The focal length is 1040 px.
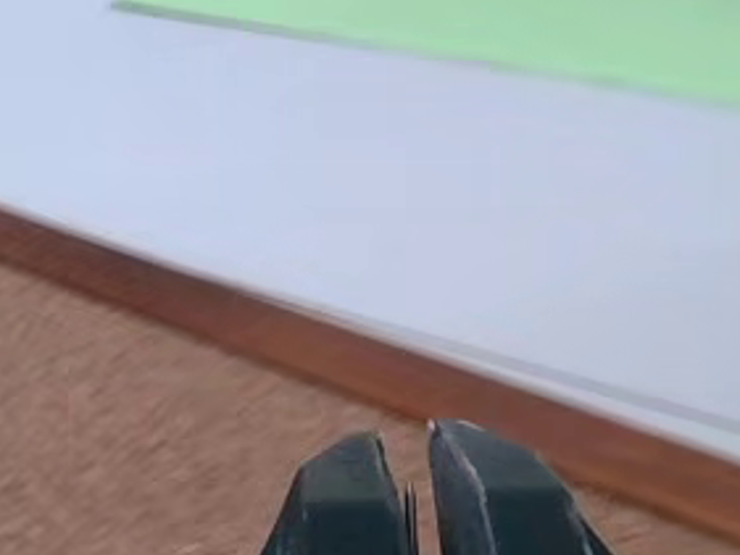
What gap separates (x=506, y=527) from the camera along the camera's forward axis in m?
0.074

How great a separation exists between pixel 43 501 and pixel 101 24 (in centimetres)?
26.0

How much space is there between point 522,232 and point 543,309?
3.3cm

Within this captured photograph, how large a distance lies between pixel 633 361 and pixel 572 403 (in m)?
0.032

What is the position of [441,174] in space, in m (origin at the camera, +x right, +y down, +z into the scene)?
(0.020, -0.028, 0.298)

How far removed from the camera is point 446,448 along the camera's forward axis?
0.089 meters

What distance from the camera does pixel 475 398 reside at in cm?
20.9

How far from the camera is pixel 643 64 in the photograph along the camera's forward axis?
1.161 feet

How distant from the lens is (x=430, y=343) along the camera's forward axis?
0.237m

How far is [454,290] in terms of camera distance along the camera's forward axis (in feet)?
0.831

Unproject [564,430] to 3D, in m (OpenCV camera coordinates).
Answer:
(0.037, 0.030, 0.200)

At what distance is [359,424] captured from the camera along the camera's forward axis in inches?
8.14

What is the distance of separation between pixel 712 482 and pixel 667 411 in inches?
1.21

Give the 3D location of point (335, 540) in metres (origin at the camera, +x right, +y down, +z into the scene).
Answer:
(-0.002, 0.019, 0.075)

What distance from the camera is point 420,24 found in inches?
15.30

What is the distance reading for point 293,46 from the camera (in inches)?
14.90

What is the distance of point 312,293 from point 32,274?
0.070 metres

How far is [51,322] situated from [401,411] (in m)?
0.088
